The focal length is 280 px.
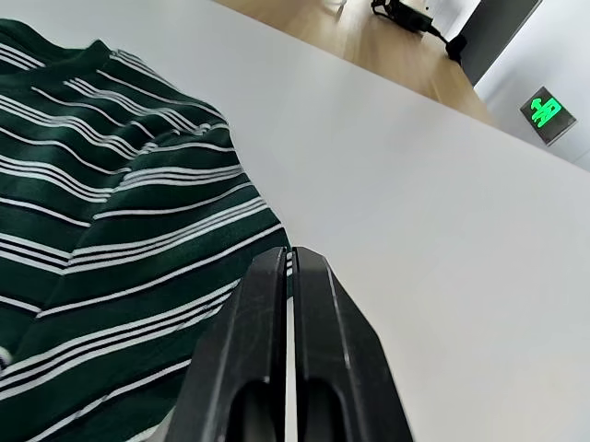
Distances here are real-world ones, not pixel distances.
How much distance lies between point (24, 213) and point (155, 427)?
10.3 centimetres

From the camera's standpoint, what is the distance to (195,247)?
133mm

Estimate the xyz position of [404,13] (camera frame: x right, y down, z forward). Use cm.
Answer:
(23.2, -47.4, 58.8)

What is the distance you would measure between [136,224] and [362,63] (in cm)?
38.4

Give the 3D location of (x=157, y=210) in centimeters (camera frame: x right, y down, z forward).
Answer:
(-6.7, -1.3, 13.7)

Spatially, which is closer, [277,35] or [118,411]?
[118,411]

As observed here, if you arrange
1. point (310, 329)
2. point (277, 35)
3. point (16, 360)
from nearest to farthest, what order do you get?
point (310, 329) → point (16, 360) → point (277, 35)

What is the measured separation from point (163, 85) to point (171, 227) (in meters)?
0.122

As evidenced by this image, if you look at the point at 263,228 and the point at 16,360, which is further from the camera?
the point at 263,228

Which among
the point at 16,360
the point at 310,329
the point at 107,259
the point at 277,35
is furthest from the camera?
the point at 277,35

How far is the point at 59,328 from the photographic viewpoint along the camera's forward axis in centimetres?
9.6

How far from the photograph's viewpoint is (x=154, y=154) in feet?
0.503

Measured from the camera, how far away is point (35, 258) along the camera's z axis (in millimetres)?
107

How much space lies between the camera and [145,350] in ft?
0.341

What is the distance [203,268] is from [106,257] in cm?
3.9

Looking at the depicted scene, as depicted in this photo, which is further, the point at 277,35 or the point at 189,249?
the point at 277,35

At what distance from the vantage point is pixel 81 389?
0.089 meters

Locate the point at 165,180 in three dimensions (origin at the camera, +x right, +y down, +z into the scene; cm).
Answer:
(-6.6, -2.9, 14.4)

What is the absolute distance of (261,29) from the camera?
328mm

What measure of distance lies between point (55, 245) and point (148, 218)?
0.119ft

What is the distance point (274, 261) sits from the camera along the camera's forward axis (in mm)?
87

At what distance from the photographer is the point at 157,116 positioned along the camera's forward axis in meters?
0.172

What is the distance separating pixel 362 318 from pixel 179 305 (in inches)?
3.31
